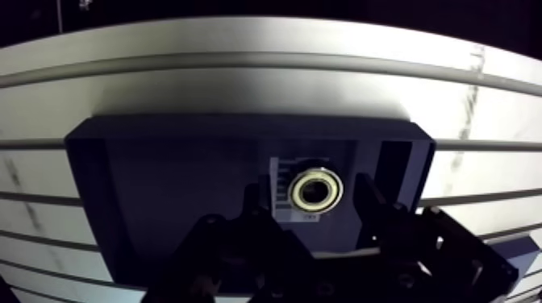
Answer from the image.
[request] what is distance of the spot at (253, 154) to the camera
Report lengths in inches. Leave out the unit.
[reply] 7.2
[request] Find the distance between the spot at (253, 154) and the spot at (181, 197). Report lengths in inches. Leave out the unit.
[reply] 2.3
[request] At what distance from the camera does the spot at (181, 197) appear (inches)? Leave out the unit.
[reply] 7.8
